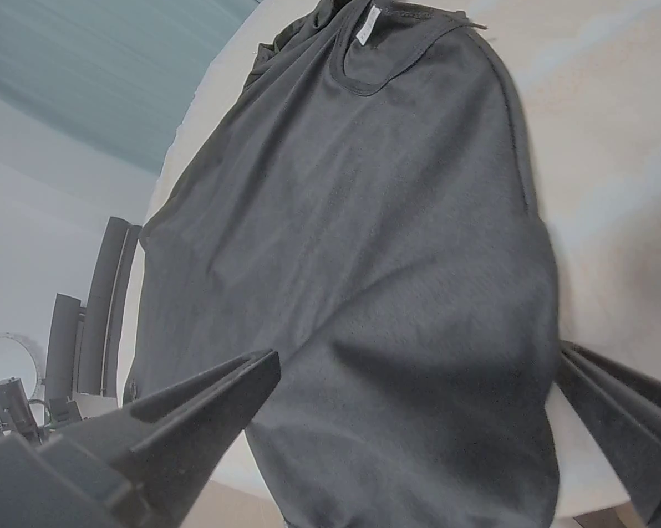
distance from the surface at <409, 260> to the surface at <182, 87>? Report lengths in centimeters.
Just about 208.4 cm.
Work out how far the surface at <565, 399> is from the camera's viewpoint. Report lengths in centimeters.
It's roughly 6.7 cm from the lens.
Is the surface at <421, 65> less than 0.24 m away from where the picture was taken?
yes
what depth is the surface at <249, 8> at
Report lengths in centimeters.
Close to 115.0 cm.
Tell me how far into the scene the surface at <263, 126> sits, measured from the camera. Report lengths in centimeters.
Estimated at 27.1 cm.
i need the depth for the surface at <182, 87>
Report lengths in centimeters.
The surface at <182, 87> sits about 157.9 cm away.
